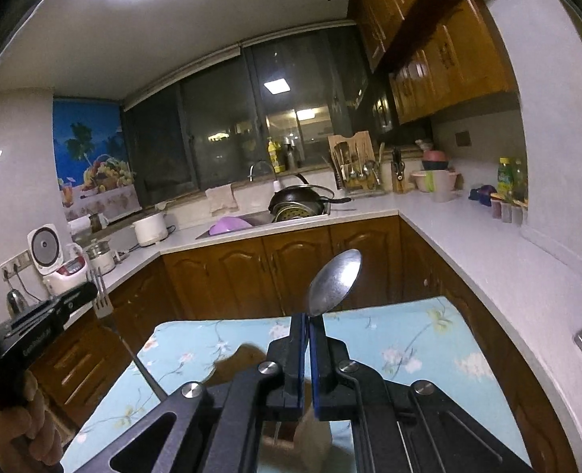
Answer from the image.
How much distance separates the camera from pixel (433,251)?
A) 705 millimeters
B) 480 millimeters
A) 705 millimeters
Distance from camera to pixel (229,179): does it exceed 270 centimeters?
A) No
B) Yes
A) No
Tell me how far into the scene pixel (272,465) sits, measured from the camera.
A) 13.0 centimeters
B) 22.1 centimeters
B) 22.1 centimeters
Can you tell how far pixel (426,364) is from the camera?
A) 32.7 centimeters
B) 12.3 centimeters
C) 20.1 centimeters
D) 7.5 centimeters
A) 32.7 centimeters
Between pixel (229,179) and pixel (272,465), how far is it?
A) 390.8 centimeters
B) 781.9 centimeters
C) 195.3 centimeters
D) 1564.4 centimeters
C) 195.3 centimeters
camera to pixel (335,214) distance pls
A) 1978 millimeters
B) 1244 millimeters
B) 1244 millimeters
